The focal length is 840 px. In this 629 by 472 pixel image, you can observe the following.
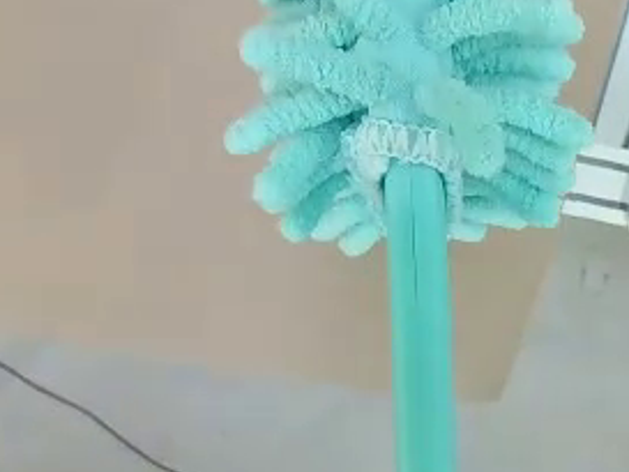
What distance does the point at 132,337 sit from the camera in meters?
0.503

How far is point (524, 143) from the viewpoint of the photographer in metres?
0.145

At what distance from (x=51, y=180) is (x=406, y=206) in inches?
14.66

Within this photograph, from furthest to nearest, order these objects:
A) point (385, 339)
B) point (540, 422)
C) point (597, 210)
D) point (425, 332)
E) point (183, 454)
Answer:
point (183, 454), point (540, 422), point (597, 210), point (385, 339), point (425, 332)

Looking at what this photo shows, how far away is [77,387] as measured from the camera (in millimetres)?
1635

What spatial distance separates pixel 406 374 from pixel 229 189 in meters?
0.341

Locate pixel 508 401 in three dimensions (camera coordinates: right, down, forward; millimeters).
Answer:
(367, 313, 1539)

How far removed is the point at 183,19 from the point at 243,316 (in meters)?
0.176

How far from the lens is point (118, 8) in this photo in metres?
0.422

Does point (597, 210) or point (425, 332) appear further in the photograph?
point (597, 210)

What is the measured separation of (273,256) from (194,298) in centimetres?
5.5

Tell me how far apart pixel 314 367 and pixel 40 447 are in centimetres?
139.1

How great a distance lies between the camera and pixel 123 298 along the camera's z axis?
19.41 inches

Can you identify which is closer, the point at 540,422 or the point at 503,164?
the point at 503,164

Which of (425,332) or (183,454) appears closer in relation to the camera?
(425,332)

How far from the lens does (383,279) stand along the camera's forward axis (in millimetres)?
477

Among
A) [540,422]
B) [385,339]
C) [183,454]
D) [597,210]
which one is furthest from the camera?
[183,454]

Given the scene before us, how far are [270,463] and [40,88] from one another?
1.352m

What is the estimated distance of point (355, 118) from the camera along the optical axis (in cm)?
13.8

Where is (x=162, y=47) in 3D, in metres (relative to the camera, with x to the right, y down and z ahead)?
(-0.080, -0.100, 0.429)

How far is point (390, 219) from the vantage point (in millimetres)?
132

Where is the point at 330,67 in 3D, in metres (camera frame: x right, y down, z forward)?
(0.002, -0.027, 0.131)

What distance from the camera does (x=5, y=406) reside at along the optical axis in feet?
5.465
